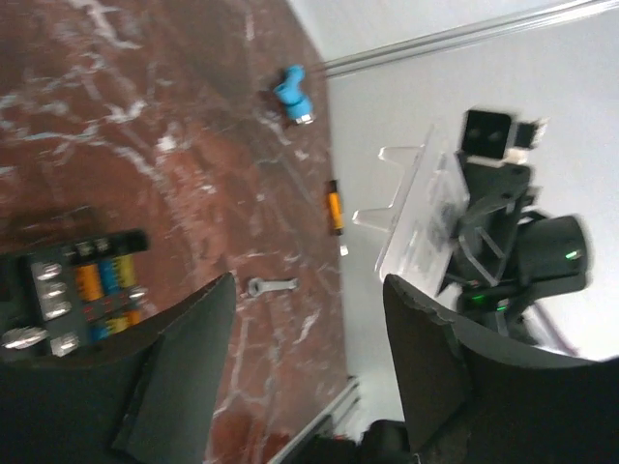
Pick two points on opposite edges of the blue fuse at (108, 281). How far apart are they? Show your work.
Real size ≈ 2.0 cm
Edges: (103, 260), (112, 293)
Apparent size = √((112 − 103)² + (293 − 260)²) = 34 px
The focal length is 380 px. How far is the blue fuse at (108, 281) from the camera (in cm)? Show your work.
Distance from the camera = focal length × real size / apparent size = 380 × 2.0 / 34 = 22.4 cm
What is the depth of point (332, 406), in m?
0.65
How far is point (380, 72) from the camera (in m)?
0.85
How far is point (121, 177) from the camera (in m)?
0.27
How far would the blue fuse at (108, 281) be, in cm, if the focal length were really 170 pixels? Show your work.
Distance from the camera = focal length × real size / apparent size = 170 × 2.0 / 34 = 10.0 cm
